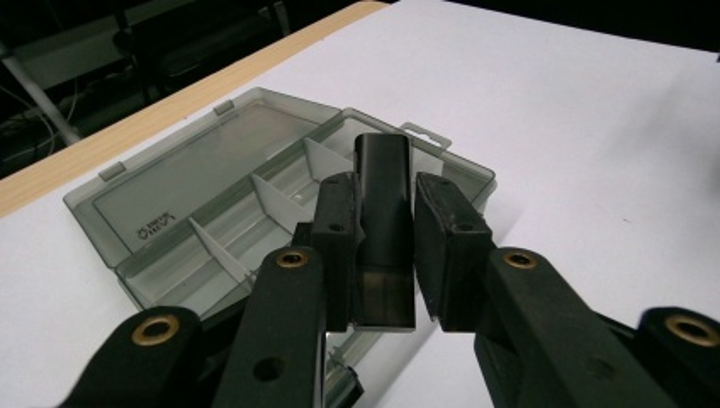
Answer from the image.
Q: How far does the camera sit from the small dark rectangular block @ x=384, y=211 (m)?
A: 0.095
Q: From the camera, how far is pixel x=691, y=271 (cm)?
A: 22.0
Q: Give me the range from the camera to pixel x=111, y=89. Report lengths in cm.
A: 170.5
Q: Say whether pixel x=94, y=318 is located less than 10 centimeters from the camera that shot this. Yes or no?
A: no
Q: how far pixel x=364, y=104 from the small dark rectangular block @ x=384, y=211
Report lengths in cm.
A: 28.9
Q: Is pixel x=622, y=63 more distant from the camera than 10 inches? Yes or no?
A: yes
